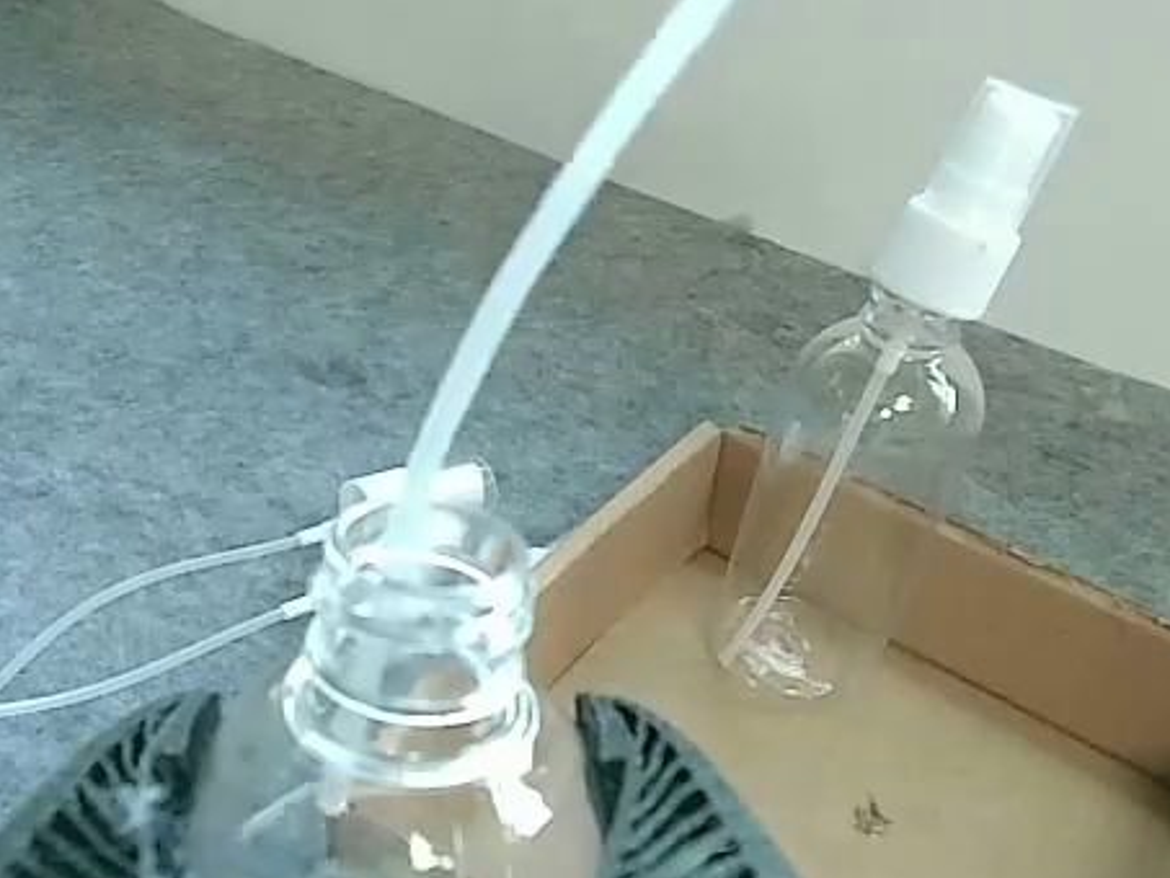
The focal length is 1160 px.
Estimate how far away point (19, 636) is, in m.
0.292
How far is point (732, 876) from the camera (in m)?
0.093
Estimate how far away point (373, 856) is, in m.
0.104
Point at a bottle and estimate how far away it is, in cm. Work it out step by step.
Location: (882, 404)
Endpoints: (769, 691), (1011, 87)
Apparent size = sqrt((1011 - 769)^2 + (691 - 87)^2) = 651 px
Actual size ≈ 14.6 cm
Depth = focal length * actual size / apparent size = 1160 * 14.6 / 651 = 26.0 cm
